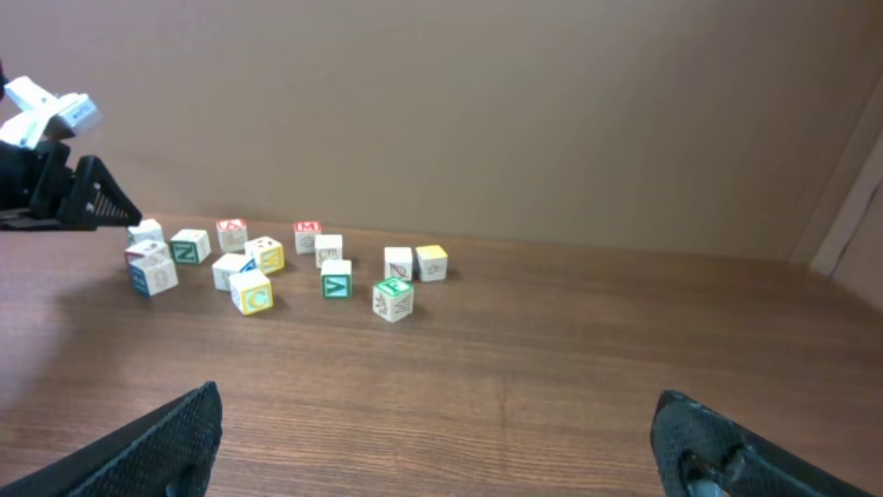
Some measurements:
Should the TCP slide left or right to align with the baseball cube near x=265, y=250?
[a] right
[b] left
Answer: b
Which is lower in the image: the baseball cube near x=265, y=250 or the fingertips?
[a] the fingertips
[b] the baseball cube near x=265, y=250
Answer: a
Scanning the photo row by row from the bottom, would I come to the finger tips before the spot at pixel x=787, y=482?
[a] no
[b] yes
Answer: a
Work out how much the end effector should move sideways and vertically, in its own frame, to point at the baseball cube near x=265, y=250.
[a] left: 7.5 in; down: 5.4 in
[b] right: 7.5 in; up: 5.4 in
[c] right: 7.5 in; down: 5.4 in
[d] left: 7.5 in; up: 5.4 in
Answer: a
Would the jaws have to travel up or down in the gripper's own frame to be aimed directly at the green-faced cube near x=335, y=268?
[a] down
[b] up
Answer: a
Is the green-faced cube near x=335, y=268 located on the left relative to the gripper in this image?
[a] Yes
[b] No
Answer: a
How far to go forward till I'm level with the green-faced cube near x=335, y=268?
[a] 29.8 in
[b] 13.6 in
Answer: b
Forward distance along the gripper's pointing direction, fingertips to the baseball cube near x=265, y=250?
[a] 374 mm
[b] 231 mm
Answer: a
